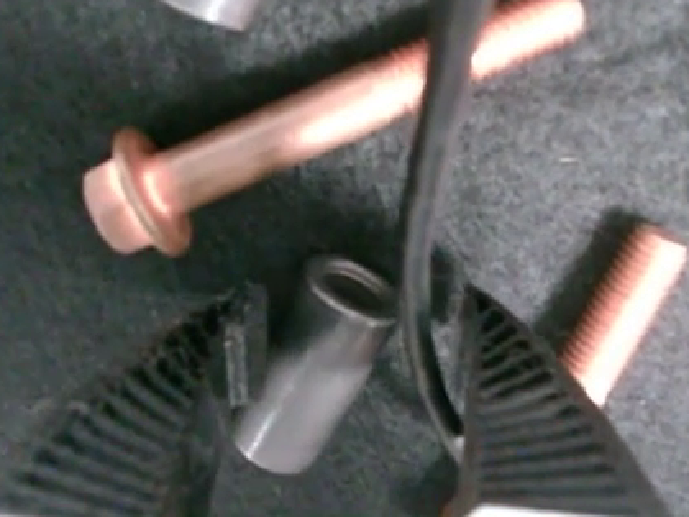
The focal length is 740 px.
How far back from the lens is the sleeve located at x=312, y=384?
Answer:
Approximately 13 centimeters.
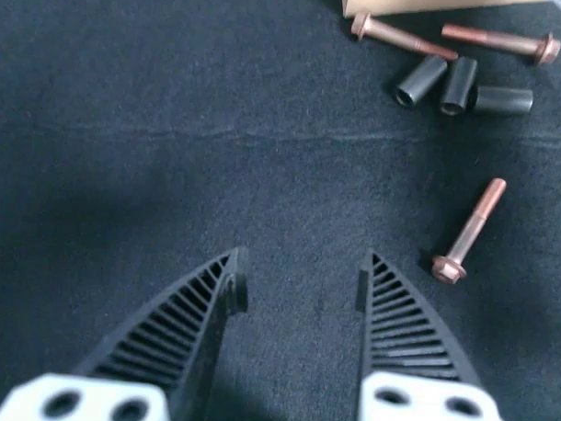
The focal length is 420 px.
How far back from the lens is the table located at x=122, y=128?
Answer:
Approximately 28 centimeters.
